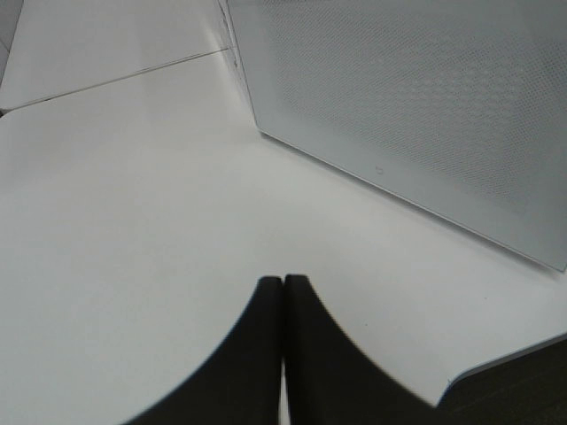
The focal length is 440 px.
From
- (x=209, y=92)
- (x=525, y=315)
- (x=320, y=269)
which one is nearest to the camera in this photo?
(x=525, y=315)

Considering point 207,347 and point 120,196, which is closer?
point 207,347

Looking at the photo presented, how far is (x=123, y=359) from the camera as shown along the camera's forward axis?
0.39 metres

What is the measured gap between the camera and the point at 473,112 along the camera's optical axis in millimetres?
317

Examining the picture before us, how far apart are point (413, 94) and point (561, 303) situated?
0.688ft

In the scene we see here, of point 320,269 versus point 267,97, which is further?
point 267,97

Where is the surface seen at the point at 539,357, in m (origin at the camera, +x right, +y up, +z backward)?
(0.201, -0.128, -0.344)

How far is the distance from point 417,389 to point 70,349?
11.96 inches

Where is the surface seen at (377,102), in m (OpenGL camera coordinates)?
(0.083, 0.079, -0.378)

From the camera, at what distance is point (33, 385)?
385mm

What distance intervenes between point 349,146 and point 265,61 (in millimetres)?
126

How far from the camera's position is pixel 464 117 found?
32.6 cm

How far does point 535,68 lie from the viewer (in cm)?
26.6

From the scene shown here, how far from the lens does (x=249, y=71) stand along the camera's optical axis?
1.598 feet

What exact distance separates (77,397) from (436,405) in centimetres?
29.0

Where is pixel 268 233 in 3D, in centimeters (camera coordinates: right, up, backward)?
(-1.4, -4.2, -45.6)

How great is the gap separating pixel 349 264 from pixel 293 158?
16.2 centimetres

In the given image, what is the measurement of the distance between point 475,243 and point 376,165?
0.386 ft

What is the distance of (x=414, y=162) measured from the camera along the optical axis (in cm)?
39.7

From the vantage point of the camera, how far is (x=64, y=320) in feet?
1.39

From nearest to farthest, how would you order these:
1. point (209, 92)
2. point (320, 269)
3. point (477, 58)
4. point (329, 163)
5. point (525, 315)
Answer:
point (477, 58)
point (525, 315)
point (320, 269)
point (329, 163)
point (209, 92)

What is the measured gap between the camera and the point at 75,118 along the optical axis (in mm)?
656

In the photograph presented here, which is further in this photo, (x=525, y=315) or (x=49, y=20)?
(x=49, y=20)
